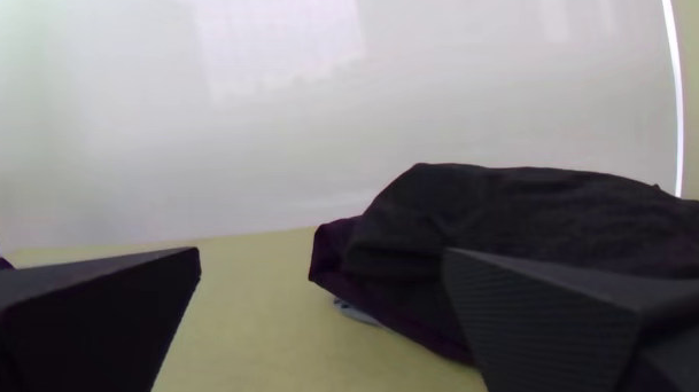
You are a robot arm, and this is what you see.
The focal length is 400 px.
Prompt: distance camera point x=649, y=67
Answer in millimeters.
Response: 556 mm.

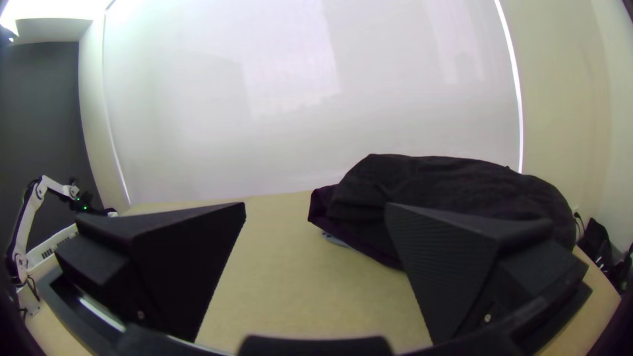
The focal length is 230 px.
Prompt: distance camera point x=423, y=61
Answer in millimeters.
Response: 572 mm.

